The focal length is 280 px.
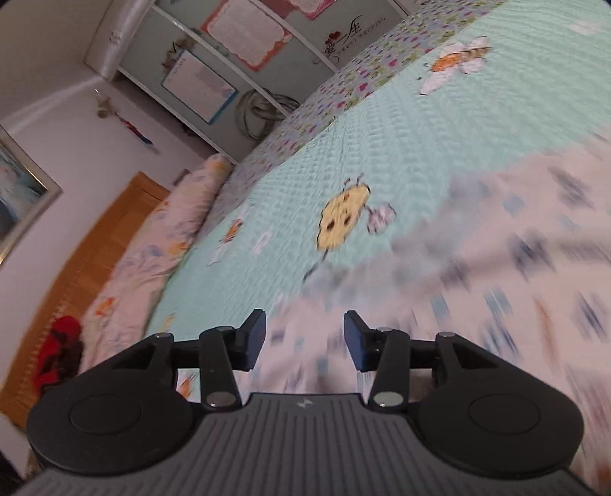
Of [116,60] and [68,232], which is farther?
[116,60]

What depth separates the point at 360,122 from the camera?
440mm

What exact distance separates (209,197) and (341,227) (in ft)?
3.891

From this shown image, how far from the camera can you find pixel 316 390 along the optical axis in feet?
0.543

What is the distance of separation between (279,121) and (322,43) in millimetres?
757

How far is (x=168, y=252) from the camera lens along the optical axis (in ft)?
3.487

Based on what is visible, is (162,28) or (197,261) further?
(162,28)

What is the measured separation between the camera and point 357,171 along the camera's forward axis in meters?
0.341

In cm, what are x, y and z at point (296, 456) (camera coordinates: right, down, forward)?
(-0.2, 3.7, 4.2)

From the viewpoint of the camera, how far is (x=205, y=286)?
54.7cm

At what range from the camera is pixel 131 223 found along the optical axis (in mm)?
1504

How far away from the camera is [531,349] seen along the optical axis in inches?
3.38

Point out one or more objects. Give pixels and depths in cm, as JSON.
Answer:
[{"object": "garment", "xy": [497, 305], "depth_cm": 11.1}, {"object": "wooden headboard", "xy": [88, 267], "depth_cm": 120.5}]

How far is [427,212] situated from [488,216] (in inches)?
2.60

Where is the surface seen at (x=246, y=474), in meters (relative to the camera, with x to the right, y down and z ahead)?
(-0.010, 0.038, 0.037)

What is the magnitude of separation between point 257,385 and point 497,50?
18.83 inches

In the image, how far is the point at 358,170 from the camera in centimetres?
34.1

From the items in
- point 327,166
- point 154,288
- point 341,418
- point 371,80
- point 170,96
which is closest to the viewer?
point 341,418
